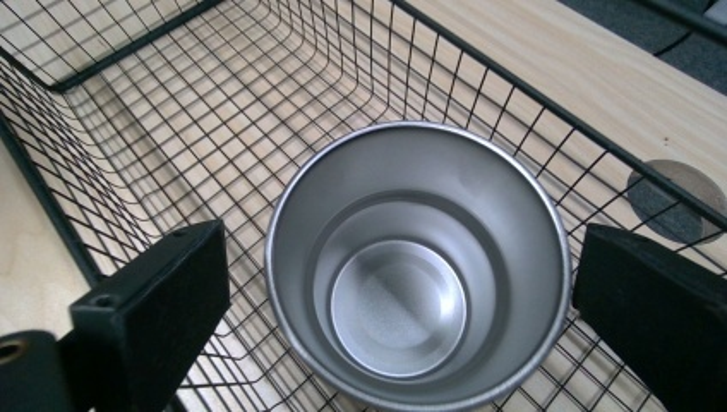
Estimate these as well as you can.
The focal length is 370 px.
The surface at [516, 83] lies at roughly 137 mm from the camera.
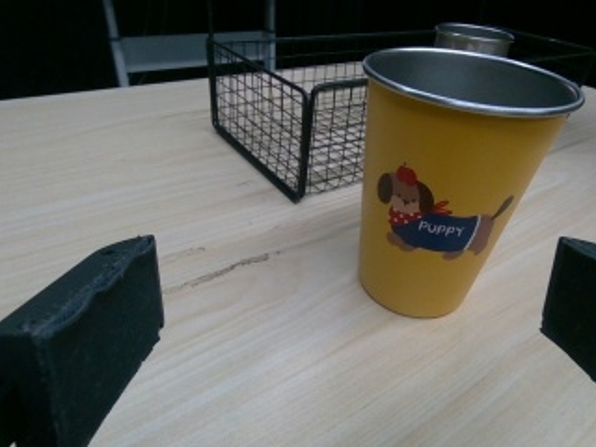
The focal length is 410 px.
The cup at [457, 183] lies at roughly 147 mm from the camera.
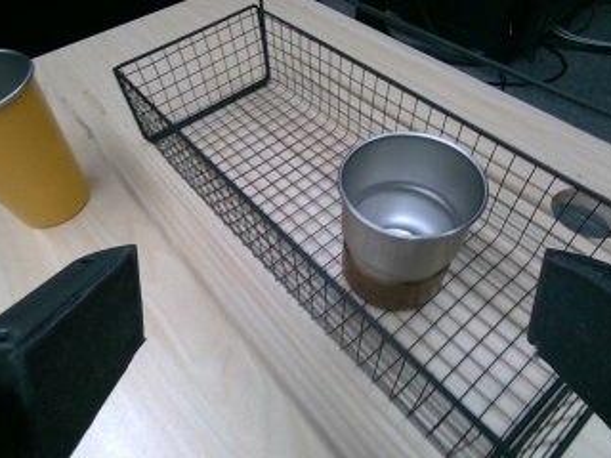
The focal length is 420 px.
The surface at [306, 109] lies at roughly 407 mm from the camera.
